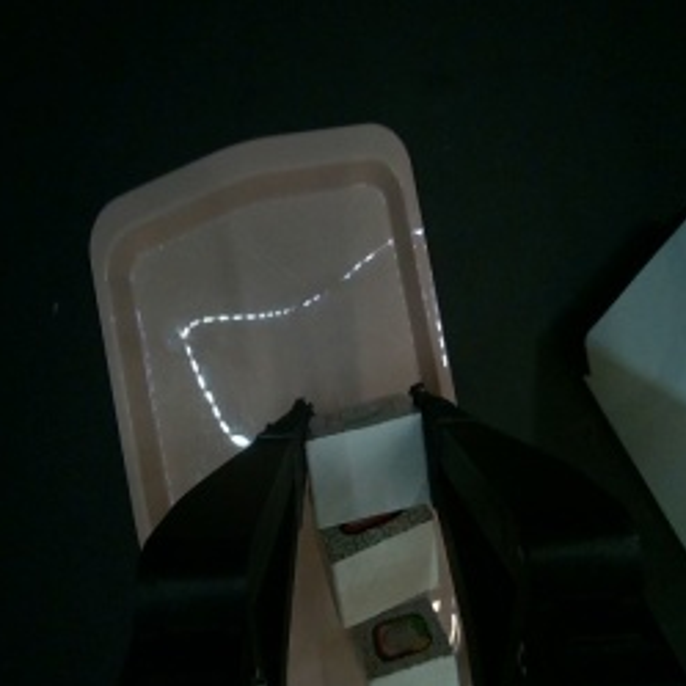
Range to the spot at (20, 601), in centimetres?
18.7 centimetres
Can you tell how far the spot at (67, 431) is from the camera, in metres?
0.188 metres
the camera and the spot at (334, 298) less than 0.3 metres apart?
yes
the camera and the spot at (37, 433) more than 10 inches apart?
no
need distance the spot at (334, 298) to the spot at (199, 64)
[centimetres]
9.8 centimetres
